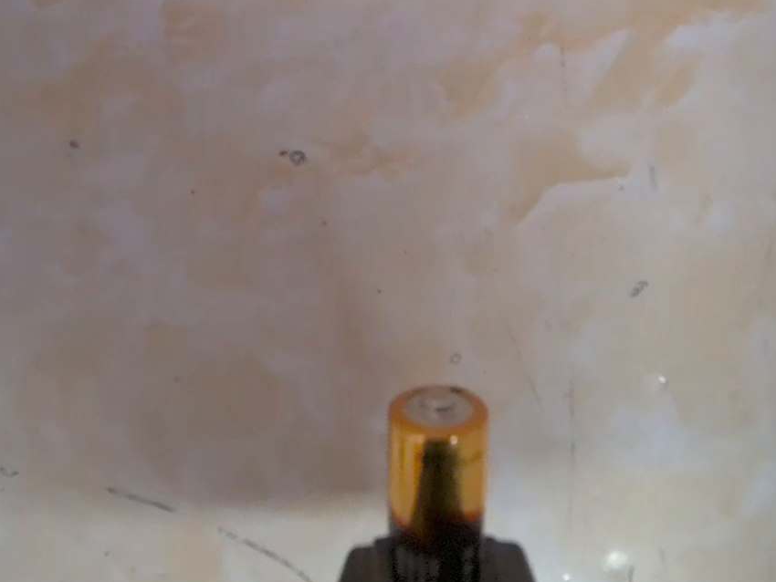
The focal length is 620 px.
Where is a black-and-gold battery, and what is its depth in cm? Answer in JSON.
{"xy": [435, 413], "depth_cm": 8.8}
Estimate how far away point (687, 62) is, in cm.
13.2
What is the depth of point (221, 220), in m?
0.129
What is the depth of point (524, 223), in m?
0.130
